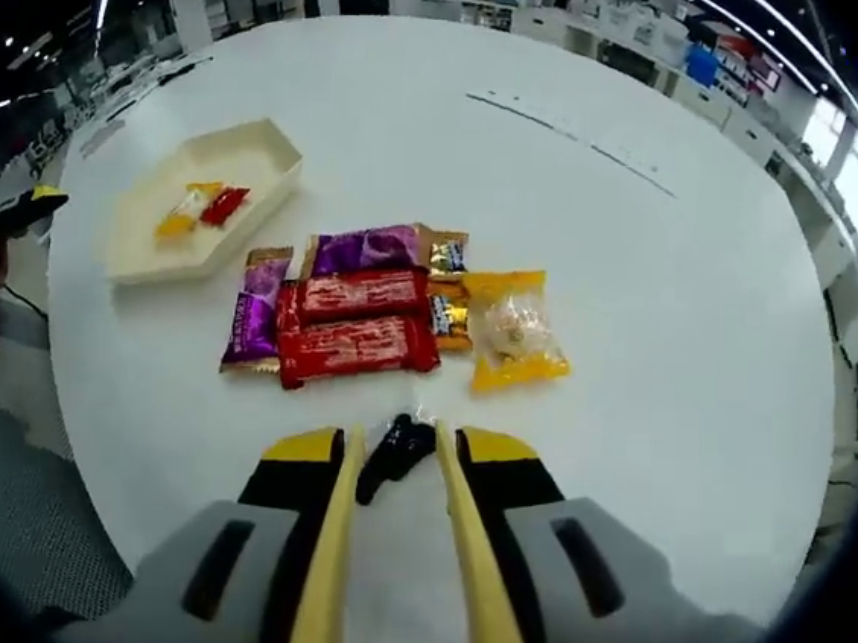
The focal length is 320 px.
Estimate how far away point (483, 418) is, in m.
0.15
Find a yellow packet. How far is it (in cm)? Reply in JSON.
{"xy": [517, 351], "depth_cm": 15.6}
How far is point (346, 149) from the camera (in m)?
0.29
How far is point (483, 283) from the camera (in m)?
0.18
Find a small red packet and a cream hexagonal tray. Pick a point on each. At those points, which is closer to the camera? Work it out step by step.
Small red packet: pixel (371, 294), depth ≈ 18.0 cm
Cream hexagonal tray: pixel (250, 154), depth ≈ 28.8 cm
Comparison: 18.0 < 28.8
Closer: small red packet
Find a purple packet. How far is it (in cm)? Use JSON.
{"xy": [250, 348], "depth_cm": 16.3}
